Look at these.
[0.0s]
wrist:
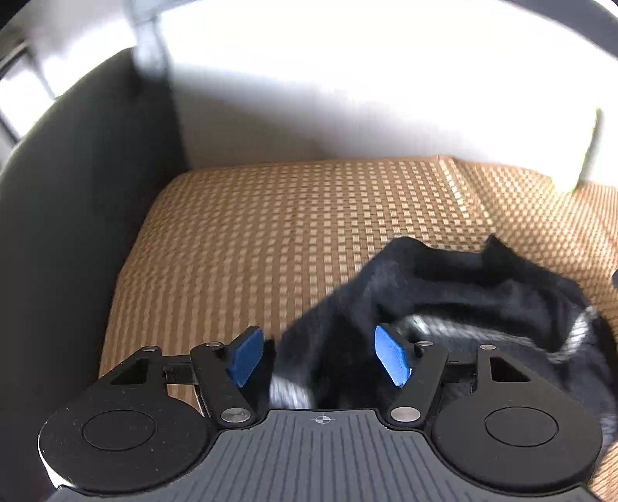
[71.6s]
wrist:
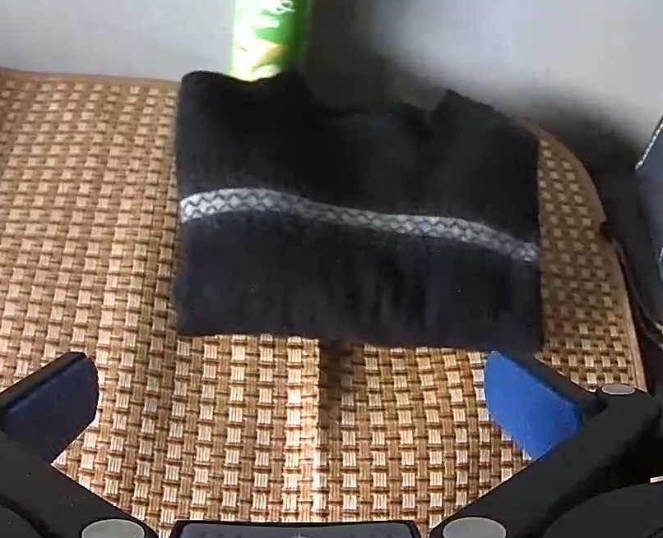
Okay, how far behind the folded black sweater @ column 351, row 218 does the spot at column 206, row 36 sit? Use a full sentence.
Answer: Depth-wise, the spot at column 206, row 36 exceeds the folded black sweater @ column 351, row 218 by 0.079 metres.
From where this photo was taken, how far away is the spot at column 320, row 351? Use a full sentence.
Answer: The range from the camera to the spot at column 320, row 351 is 0.440 metres.
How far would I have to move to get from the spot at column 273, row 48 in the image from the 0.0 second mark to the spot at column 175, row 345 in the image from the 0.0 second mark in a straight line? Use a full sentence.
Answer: A straight line from the spot at column 273, row 48 in the image from the 0.0 second mark to the spot at column 175, row 345 in the image from the 0.0 second mark would be 0.461 metres long.
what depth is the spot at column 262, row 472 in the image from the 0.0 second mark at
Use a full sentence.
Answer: The distance between the lens and the spot at column 262, row 472 in the image from the 0.0 second mark is 0.042 metres.
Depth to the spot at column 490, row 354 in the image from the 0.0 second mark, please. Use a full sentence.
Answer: In camera coordinates, the spot at column 490, row 354 in the image from the 0.0 second mark has a depth of 0.082 metres.
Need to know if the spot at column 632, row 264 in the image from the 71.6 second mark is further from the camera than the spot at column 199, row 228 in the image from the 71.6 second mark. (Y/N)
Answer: Y
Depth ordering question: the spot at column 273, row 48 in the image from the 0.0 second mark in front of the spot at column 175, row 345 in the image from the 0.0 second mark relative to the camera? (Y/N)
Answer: N
